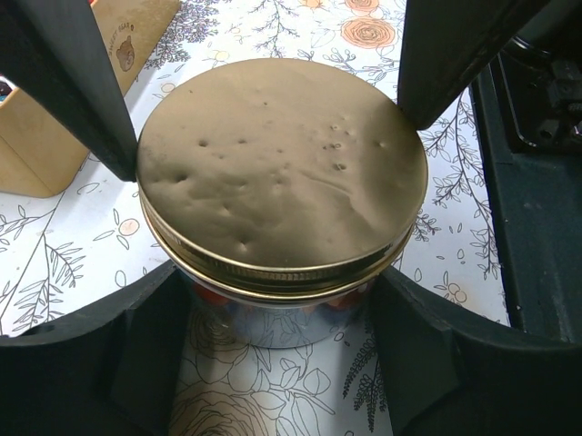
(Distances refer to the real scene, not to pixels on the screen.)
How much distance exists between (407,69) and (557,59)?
185 millimetres

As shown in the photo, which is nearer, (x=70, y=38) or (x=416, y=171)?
(x=70, y=38)

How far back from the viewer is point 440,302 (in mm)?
95

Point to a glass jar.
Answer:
(273, 320)

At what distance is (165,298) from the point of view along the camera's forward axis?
0.361ft

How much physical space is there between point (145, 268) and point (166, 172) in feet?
0.248

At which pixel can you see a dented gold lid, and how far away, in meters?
(282, 163), 0.095 meters

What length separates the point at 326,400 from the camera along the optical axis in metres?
0.128

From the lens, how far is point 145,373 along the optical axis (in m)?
0.095

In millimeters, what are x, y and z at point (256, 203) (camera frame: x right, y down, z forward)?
(-7, -5, 88)

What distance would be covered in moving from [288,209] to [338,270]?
0.019m

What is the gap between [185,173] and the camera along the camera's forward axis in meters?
0.093

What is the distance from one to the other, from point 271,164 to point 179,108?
36 mm

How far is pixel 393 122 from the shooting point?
0.105 m

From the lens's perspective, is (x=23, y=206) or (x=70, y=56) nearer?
(x=70, y=56)

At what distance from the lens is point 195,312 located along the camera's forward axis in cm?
14.4

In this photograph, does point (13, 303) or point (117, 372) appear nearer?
point (117, 372)

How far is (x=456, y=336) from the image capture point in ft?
0.236

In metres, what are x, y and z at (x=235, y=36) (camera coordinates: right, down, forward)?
(-0.033, -0.127, 0.244)
